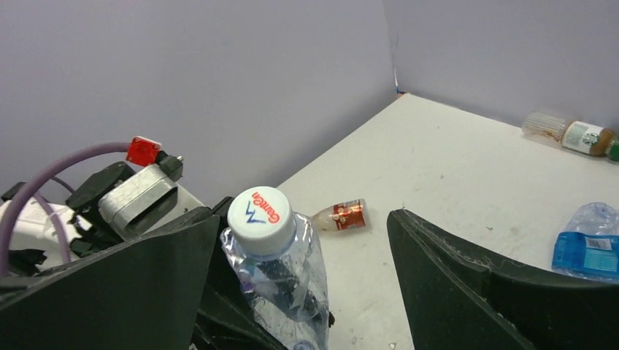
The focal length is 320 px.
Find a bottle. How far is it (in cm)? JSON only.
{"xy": [585, 138], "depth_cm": 58.8}
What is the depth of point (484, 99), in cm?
76.3
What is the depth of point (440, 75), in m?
0.826
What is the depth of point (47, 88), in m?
0.521
